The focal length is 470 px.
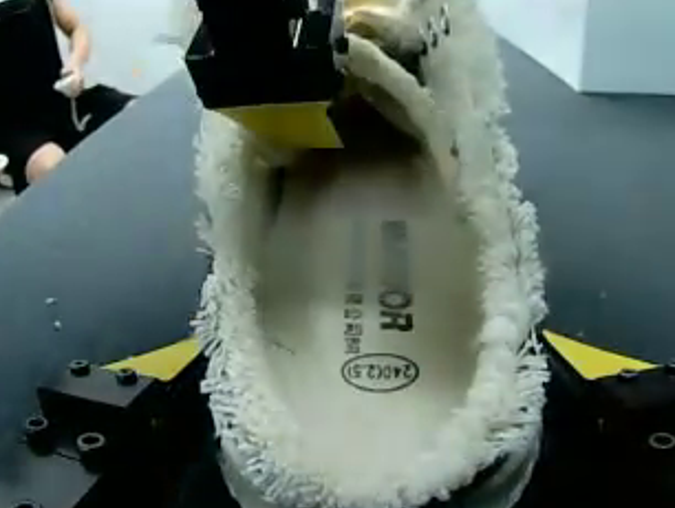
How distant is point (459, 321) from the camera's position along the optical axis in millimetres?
112

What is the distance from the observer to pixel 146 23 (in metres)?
1.453

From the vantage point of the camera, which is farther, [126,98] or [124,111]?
[126,98]

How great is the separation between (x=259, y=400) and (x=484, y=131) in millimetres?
74

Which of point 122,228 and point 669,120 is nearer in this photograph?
point 122,228

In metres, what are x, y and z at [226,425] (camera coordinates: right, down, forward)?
(-0.019, 0.029, 0.075)

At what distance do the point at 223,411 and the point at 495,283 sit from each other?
5.5 cm

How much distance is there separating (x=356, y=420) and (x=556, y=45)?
381 mm

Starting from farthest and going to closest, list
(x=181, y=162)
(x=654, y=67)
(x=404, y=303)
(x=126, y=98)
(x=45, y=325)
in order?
1. (x=126, y=98)
2. (x=654, y=67)
3. (x=181, y=162)
4. (x=45, y=325)
5. (x=404, y=303)

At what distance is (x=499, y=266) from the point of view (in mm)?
87

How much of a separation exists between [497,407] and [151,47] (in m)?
1.780

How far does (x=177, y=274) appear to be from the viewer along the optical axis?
176 millimetres

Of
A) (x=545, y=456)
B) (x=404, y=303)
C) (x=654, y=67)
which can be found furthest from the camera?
(x=654, y=67)

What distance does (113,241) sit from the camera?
19.6cm

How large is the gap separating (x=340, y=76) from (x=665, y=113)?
32.3 cm

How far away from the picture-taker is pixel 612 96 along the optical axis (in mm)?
311

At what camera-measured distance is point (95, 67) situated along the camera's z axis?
1.551 m

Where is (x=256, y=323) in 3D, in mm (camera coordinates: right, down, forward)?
(-16, 14, 90)

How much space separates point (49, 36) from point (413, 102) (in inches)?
51.13

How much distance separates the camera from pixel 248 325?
0.088 metres

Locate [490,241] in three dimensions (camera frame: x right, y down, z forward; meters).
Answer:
(0.031, -0.002, 0.091)

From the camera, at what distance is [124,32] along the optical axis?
1472mm

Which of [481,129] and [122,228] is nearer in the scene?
[481,129]
